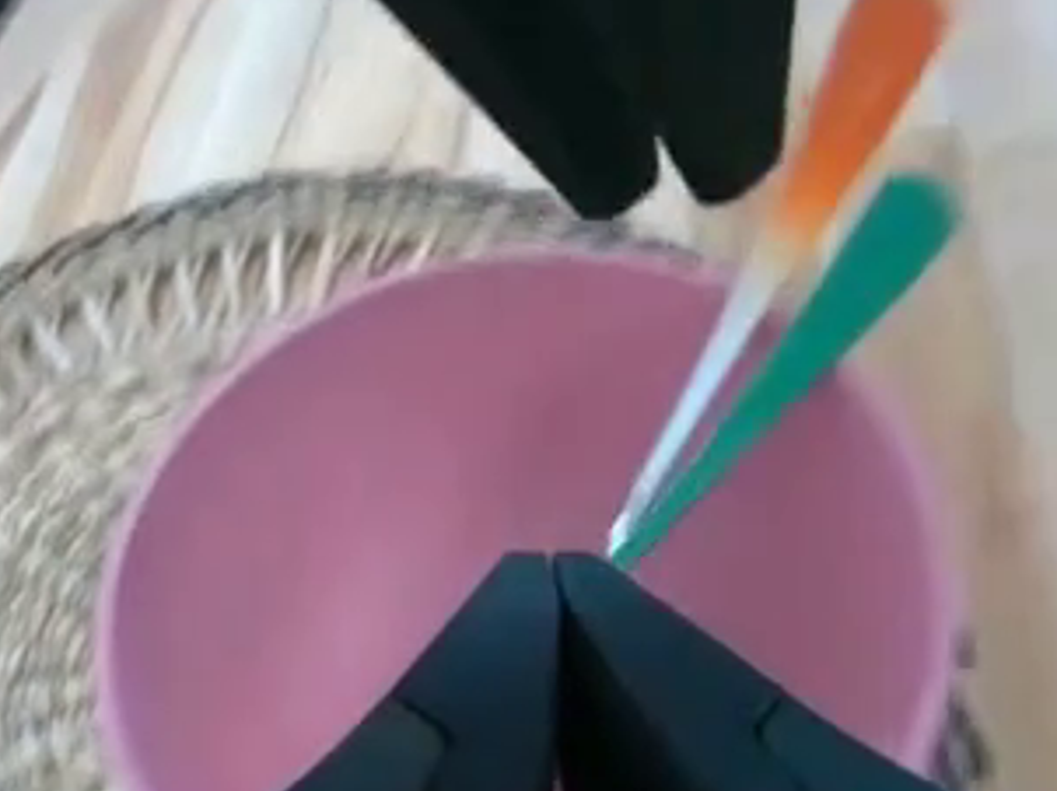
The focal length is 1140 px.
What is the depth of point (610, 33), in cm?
10.3
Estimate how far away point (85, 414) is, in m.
0.351
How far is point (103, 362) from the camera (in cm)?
36.4
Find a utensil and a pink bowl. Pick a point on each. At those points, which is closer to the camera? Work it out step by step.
Utensil: pixel (908, 225), depth ≈ 19.9 cm
Pink bowl: pixel (418, 442), depth ≈ 26.2 cm
Depths: 19.9 < 26.2
Closer: utensil
